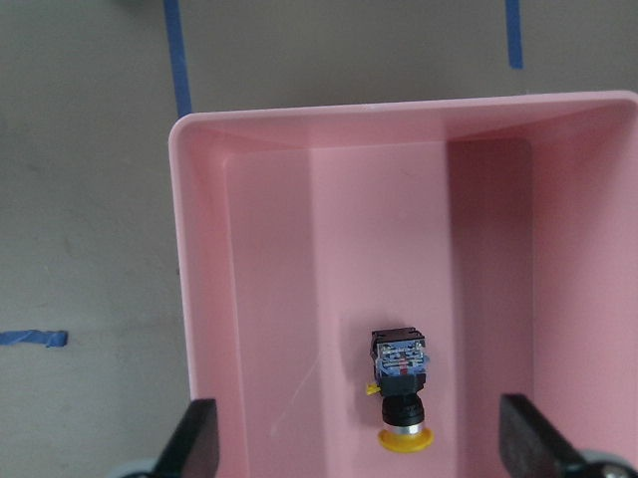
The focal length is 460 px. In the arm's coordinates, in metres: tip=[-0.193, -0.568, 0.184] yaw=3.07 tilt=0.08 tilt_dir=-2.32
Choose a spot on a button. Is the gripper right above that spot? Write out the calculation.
Button: pixel (401, 382)
Where the gripper would land: (327, 312)
Error right in the image ≈ 0.046 m
Error up in the image ≈ -0.043 m
Image right, in the arm's axes = (cos(yaw), sin(yaw)) = (cos(3.07), sin(3.07)) = (-0.997, 0.072)
Image up, in the arm's axes = (-sin(yaw), cos(yaw)) = (-0.072, -0.997)
Move = error right × image right + error up × image up = 0.046 × (-0.997, 0.072) + (-0.043) × (-0.072, -0.997) = (-0.043, 0.046) m
Target = tip + move = (-0.193, -0.568) + (-0.043, 0.046) = (-0.236, -0.522) m
Distance to move = √((-0.043)² + 0.046²) = 0.063 m
Lined up (within 0.02 m)? 0.063 ≥ 0.02, so no
